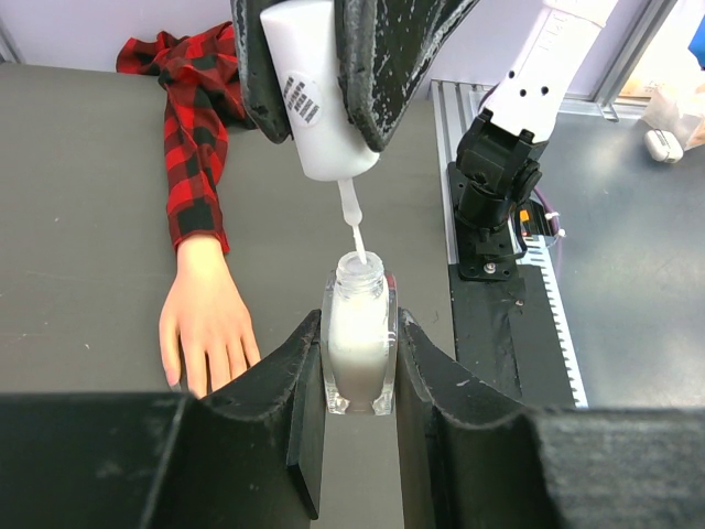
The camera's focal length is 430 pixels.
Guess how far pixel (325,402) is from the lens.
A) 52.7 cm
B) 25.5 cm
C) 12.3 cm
C
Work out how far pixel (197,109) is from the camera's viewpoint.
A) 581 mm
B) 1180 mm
A
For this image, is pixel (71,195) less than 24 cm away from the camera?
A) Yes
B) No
B
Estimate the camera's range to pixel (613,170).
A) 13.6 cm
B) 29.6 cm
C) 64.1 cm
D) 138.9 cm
C
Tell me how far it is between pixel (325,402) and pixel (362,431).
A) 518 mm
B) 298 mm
B
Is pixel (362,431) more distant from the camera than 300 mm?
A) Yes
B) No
A
